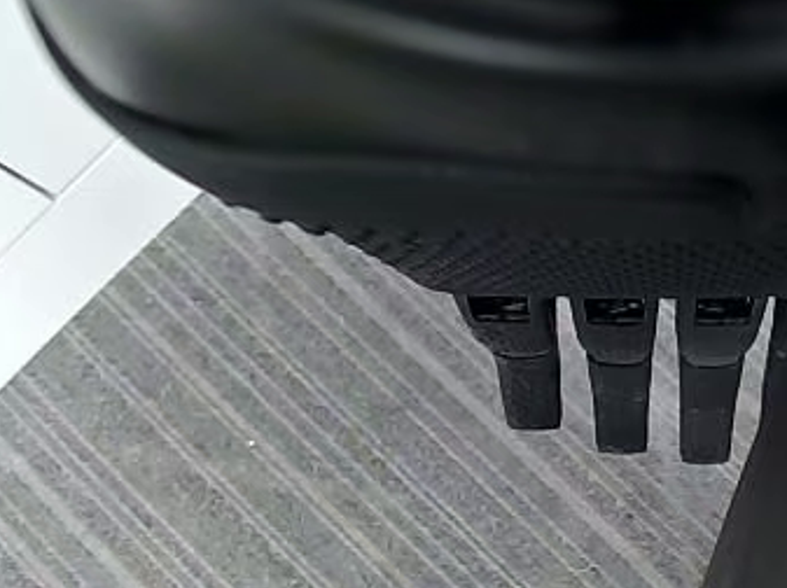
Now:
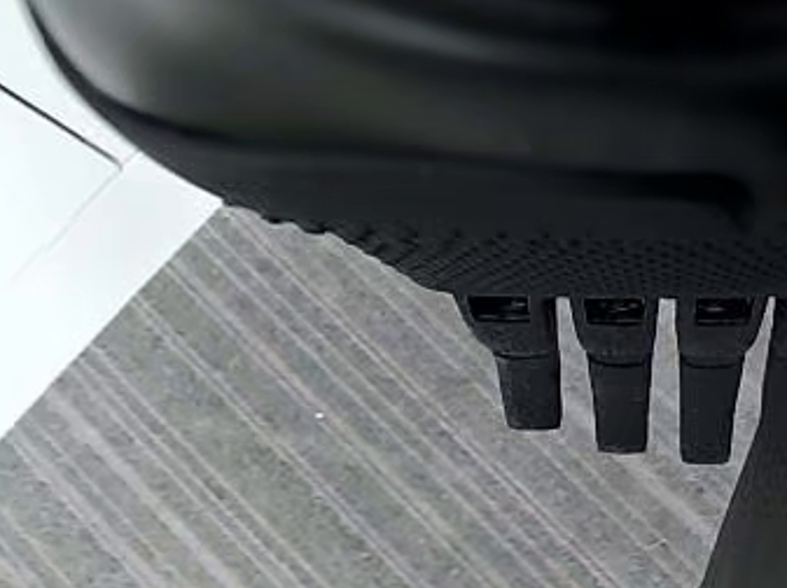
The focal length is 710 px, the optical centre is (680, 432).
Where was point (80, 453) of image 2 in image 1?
[6, 481]
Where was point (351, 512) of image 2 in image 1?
[281, 539]
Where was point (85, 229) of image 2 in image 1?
[17, 259]
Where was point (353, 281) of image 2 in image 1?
[291, 310]
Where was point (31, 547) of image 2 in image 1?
out of view
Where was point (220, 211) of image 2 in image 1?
[156, 241]
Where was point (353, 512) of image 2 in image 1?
[283, 539]
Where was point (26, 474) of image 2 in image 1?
out of view
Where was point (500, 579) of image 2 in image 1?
out of view
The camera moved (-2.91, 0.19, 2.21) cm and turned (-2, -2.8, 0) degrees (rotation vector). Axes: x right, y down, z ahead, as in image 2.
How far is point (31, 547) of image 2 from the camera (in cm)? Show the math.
In image 1: out of view, so can't triangulate
Depth by eye ≈ 57.7 cm
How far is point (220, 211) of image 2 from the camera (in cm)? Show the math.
In image 1: (156, 241)
Lens distortion: small
With the camera's turn undone = (156, 241) rotated by (2, 2.8, 0) degrees = (203, 221)
Shift in x = 203 - 220 = -17 px
Pixels from centre = 203 - 680 = -477 px
Depth = (focal length × move right - pixels from centre × move ahead) / shift = (710 × (-2.91) - (-477) × 2.21) / (-17) = (-2066.1 - (-1054.17)) / (-17) = -1011.93 / (-17) = 59.5 cm
